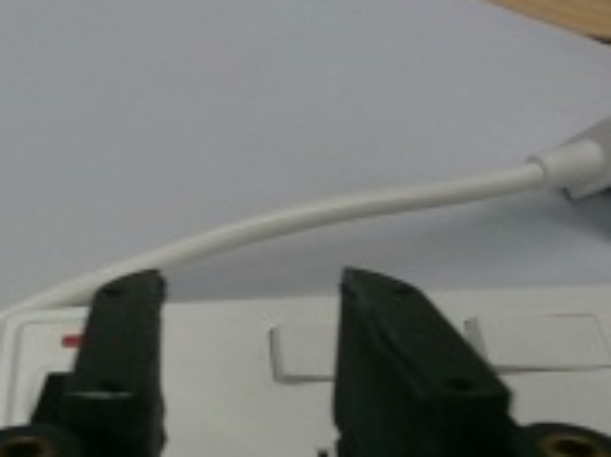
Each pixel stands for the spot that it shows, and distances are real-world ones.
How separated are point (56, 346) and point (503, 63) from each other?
0.618 ft

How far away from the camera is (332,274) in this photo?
21.3 cm

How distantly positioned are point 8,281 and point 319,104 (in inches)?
4.66

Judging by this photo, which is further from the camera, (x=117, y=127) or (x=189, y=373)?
(x=117, y=127)

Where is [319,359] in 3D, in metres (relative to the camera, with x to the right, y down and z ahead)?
(0.003, 0.029, 0.165)

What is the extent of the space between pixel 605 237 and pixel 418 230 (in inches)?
2.09

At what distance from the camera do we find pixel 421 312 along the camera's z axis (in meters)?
0.09

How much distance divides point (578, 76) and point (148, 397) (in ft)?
0.77

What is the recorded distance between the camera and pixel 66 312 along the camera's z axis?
16.6 centimetres

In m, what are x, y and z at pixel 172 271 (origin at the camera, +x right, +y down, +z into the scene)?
(-0.038, 0.012, 0.210)

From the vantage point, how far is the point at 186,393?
0.516 ft

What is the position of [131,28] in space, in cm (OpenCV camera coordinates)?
(-6.6, -7.5, 27.6)

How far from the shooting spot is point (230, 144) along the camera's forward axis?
24.2cm

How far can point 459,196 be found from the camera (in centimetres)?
20.5

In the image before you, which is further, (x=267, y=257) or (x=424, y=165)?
(x=424, y=165)

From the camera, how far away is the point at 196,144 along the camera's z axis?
24.1 cm

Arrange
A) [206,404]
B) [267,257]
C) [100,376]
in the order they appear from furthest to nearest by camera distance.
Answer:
[267,257] > [206,404] > [100,376]

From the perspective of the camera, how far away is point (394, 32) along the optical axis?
0.931ft

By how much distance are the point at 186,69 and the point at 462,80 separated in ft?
0.31

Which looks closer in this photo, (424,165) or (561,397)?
(561,397)

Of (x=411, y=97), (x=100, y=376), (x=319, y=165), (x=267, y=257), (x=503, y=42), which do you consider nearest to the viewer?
(x=100, y=376)

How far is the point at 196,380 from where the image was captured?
16.0 centimetres

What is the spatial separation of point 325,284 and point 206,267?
34mm
